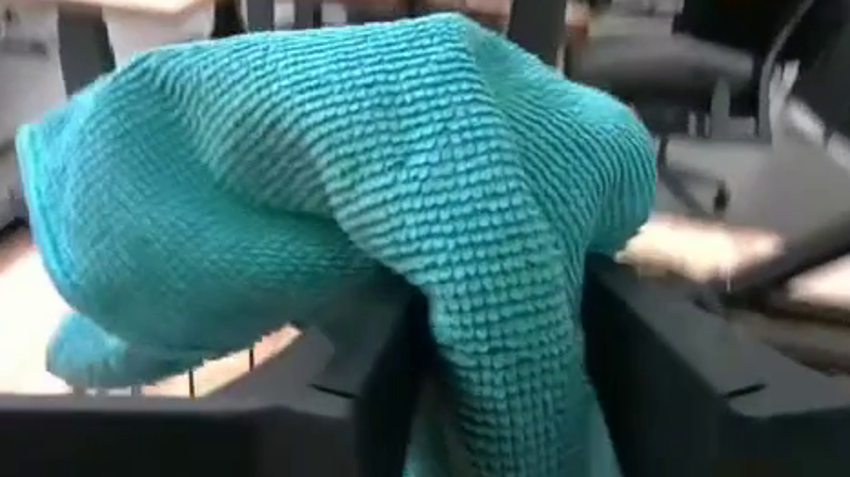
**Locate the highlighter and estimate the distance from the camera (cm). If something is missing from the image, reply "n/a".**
n/a

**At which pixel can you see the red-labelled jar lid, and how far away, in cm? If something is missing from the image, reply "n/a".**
n/a

**Check whether the camera can see a teal towel. Return a boolean.**
true

